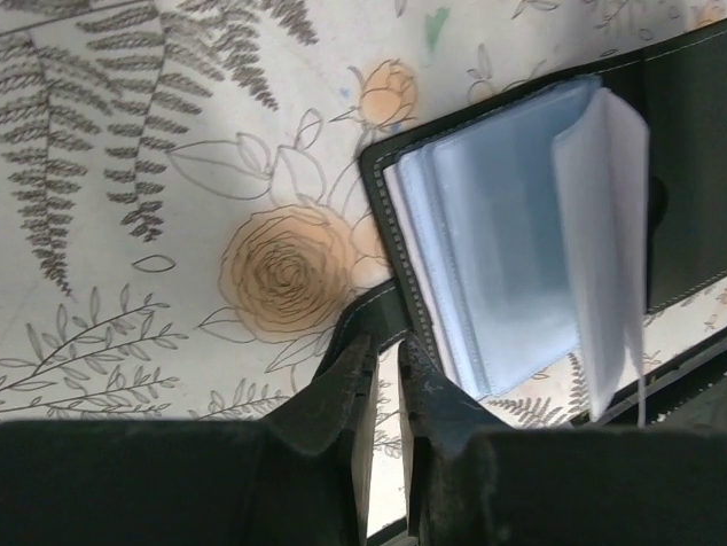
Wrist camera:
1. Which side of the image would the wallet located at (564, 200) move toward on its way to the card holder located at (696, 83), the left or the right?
right
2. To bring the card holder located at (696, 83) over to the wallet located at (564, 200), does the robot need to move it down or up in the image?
down
